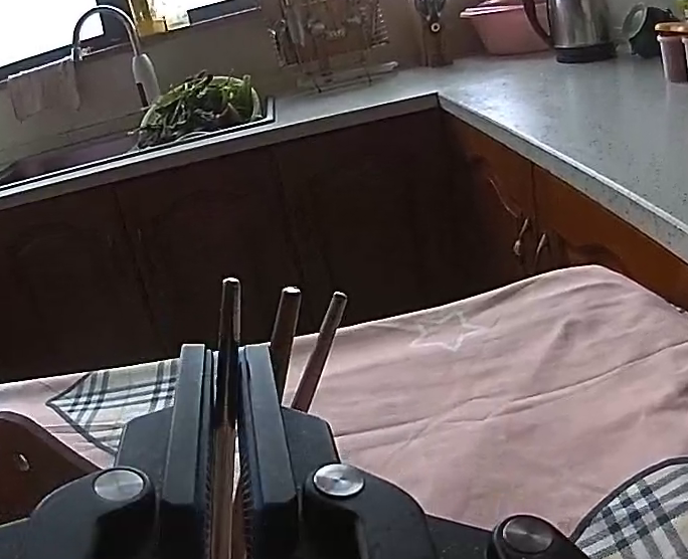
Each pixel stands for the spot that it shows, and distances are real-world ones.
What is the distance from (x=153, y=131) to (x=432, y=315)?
1.104 meters

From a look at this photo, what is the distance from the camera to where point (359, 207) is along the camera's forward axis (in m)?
1.305

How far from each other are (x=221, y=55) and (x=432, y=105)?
0.727m

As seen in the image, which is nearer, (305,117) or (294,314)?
(294,314)

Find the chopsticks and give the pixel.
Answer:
[318, 354]

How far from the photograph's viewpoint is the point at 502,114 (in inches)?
37.37

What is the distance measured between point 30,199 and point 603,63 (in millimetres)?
1273

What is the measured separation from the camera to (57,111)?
5.417 ft

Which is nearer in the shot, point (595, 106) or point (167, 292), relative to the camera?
point (595, 106)

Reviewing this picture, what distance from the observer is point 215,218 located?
4.214ft

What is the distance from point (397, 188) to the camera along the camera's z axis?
4.244 feet

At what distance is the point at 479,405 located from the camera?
1.381 feet

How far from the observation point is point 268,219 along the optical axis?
1.297 m

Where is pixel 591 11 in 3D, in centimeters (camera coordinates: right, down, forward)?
(57.1, -55.5, 119.5)

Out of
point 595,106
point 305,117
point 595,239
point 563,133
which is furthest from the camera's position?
point 305,117

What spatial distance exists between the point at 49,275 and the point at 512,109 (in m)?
1.037

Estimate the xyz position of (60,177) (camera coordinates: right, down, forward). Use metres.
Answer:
(-0.607, -0.215, 1.223)

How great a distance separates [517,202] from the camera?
0.934 metres
